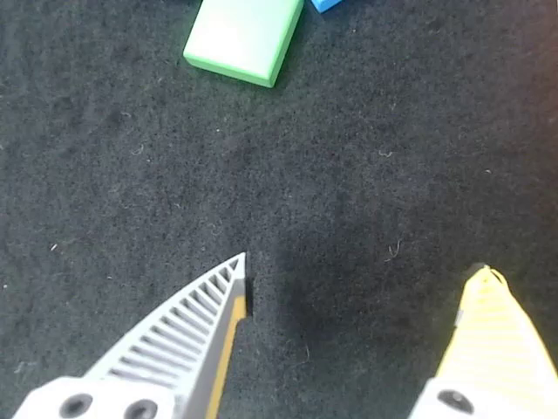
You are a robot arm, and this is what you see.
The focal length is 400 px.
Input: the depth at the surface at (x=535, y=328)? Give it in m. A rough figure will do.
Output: 0.12 m
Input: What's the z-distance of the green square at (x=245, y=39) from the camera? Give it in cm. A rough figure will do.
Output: 14 cm
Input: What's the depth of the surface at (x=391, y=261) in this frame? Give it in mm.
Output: 131 mm
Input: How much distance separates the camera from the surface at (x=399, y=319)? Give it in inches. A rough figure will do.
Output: 5 in
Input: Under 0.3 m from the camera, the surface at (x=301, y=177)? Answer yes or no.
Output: yes
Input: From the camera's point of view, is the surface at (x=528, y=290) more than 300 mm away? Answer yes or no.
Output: no
